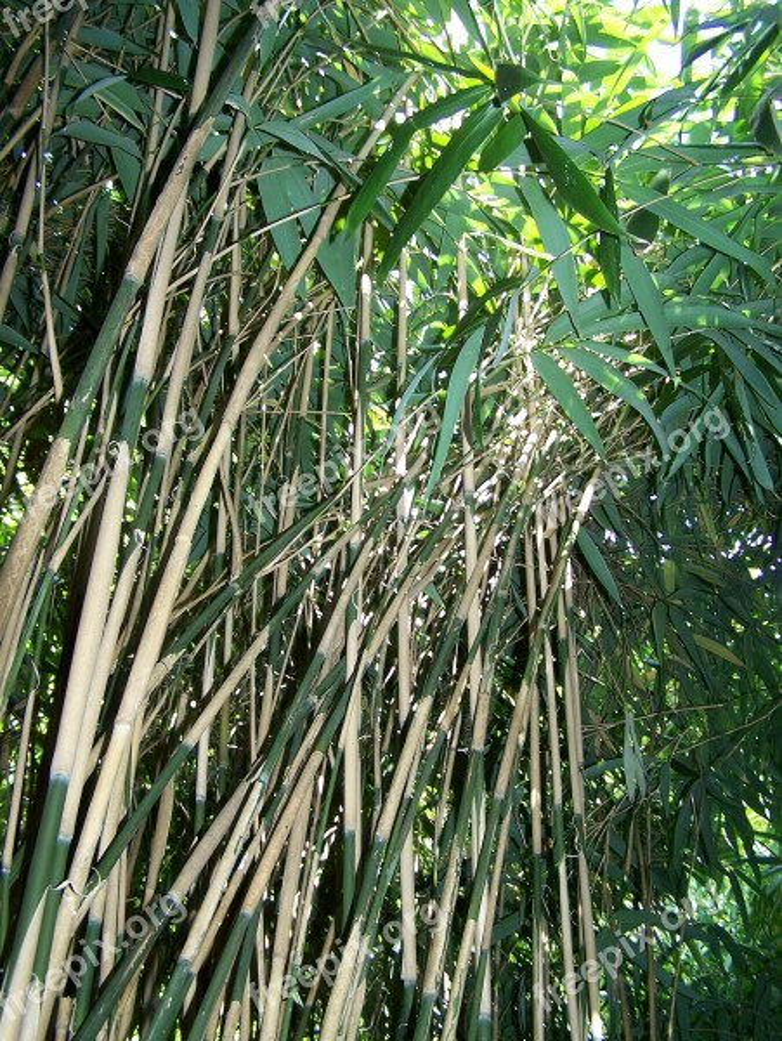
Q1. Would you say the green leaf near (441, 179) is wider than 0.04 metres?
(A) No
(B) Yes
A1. (A) No

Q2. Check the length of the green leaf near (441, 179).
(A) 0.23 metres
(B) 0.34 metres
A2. (A) 0.23 metres

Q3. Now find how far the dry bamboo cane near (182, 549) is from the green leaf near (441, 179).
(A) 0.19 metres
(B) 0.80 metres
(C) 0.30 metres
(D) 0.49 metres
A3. (D) 0.49 metres

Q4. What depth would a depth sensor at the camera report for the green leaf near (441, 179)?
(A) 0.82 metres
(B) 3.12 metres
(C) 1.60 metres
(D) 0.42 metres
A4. (C) 1.60 metres

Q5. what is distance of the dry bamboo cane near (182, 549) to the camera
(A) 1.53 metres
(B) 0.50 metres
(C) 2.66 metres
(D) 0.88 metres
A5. (A) 1.53 metres

